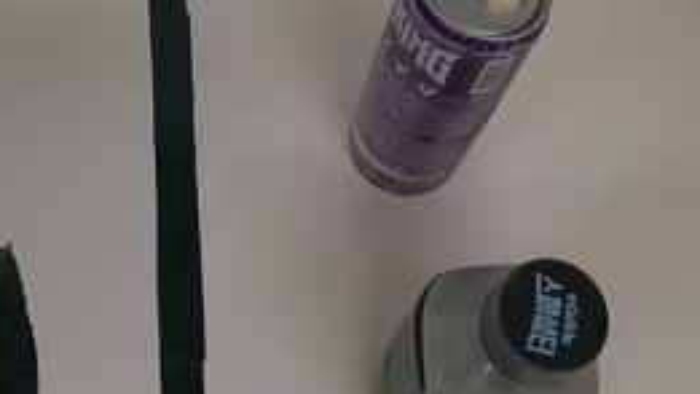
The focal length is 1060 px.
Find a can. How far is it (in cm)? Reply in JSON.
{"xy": [470, 14], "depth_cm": 39.4}
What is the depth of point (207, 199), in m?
0.496
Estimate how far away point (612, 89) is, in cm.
57.9
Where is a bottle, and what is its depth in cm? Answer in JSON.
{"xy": [486, 384], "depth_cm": 35.6}
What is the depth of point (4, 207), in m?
0.470
